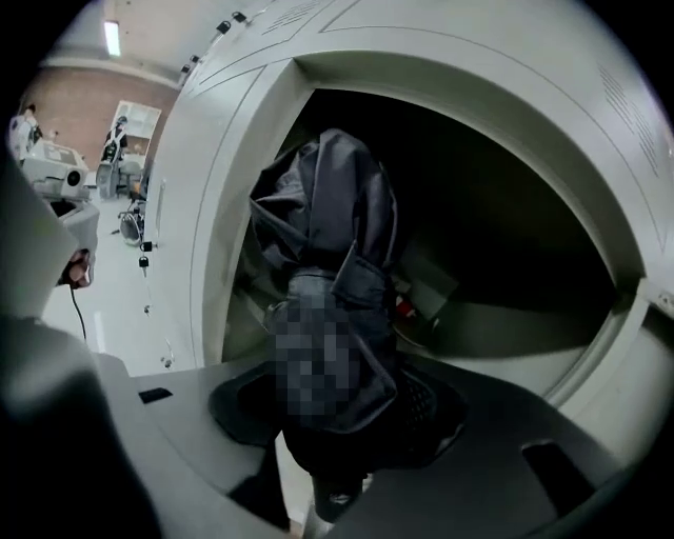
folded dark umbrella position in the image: (326, 241)
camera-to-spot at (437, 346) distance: 27 cm
